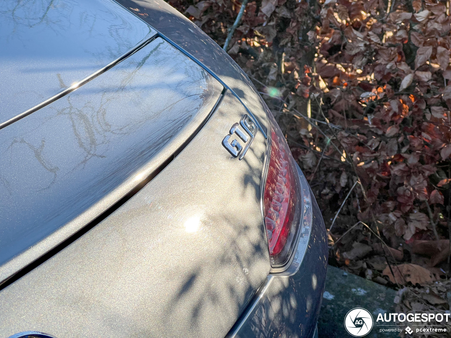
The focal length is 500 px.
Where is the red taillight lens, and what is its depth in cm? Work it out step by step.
Position in the image: (280, 198)
Edges: (271, 116), (282, 266)
Size in the image = √((282 - 271)² + (266 - 116)²) = 150 px
True size ≈ 29.6 cm
Distance = focal length × true size / size in the image = 500 × 29.6 / 150 = 98.7 cm
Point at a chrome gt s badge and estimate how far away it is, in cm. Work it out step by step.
Position in the image: (242, 136)
Edges: (231, 153), (251, 117)
Size in the image = √((251 - 231)² + (153 - 117)²) = 41 px
True size ≈ 7.7 cm
Distance = focal length × true size / size in the image = 500 × 7.7 / 41 = 93.9 cm
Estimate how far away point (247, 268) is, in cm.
86.2
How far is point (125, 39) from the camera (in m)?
0.99
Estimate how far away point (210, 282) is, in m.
0.81
